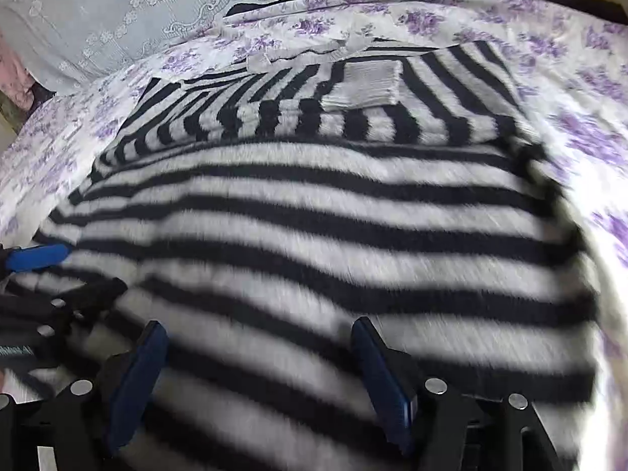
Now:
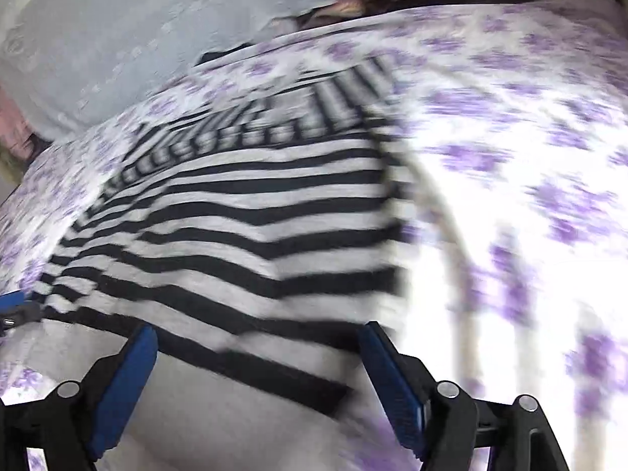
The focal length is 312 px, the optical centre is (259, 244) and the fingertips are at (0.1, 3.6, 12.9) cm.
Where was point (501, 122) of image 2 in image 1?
out of view
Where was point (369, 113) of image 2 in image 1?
[519, 130]
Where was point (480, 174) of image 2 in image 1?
out of view
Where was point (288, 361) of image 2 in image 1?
out of view
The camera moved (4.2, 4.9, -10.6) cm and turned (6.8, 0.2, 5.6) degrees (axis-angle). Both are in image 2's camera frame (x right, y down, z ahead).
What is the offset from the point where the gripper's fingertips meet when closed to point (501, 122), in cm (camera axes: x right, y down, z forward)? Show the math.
Same point in image 1: out of view, so can't triangulate
Estimated depth ≈ 18.5 cm
Right of the camera ≈ 20.1 cm
Down from the camera ≈ -10.1 cm
From the fingertips = (right, down, depth) − fingertips = (20.1, -10.1, 18.5) − (0.1, 3.6, 12.9) = (20.0, -13.7, 5.6) cm
Between the fingers? no
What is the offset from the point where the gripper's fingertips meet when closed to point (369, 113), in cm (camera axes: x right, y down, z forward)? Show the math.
Same point in image 1: (519, 130)
Lens distortion: too large to triangulate
Estimated depth ≈ 24.1 cm
Right of the camera ≈ 9.6 cm
Down from the camera ≈ -11.4 cm
From the fingertips = (right, down, depth) − fingertips = (9.6, -11.4, 24.1) − (0.1, 3.6, 12.9) = (9.5, -15.0, 11.2) cm
Between the fingers? no
